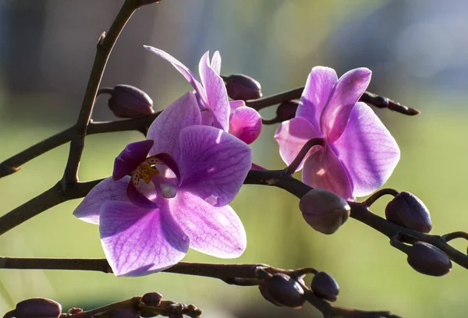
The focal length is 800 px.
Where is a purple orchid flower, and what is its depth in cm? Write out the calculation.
Location: (170, 195)
Edge pixels: (111, 266), (225, 132)
Size in pixels = √((225 - 111)² + (266 - 132)²) = 176 px
True size ≈ 6.6 cm
Distance from the camera = focal length · true size / size in pixels = 800 · 6.6 / 176 = 30.0 cm
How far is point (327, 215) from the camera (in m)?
0.266
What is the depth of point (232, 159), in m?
0.287
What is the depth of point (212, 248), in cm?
30.4
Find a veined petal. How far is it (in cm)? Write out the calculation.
Location: (366, 150)
Edge pixels: (360, 102), (372, 192)
Size in pixels = √((372 - 360)² + (192 - 102)²) = 91 px
True size ≈ 3.8 cm
Distance from the camera = focal length · true size / size in pixels = 800 · 3.8 / 91 = 33.4 cm
